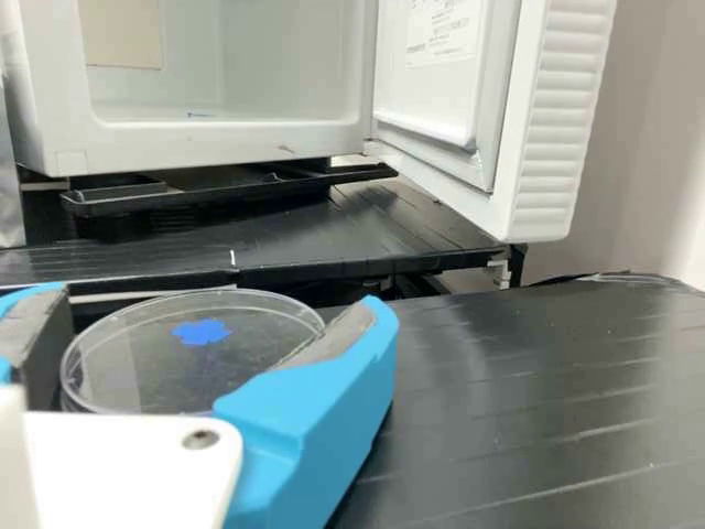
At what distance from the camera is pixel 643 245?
1.091 ft

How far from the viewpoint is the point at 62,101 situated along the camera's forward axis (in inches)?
12.72

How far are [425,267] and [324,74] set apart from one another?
0.311 m

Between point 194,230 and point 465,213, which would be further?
point 194,230

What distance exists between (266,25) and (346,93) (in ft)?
0.519

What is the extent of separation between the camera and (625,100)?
337mm

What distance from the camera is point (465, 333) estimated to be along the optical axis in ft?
0.707

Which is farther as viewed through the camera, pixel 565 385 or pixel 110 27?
pixel 110 27

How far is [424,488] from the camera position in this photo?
134 millimetres

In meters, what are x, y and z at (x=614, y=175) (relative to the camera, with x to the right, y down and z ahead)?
(0.186, -0.064, 0.351)

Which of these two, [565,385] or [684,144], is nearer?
[565,385]

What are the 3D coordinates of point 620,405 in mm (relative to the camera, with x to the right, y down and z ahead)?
(93, 50, 171)

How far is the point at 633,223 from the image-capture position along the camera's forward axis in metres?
0.339

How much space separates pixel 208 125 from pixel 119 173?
0.262ft

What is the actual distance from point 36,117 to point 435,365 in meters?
0.302

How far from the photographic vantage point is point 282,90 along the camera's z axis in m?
0.589

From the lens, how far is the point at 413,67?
383 millimetres
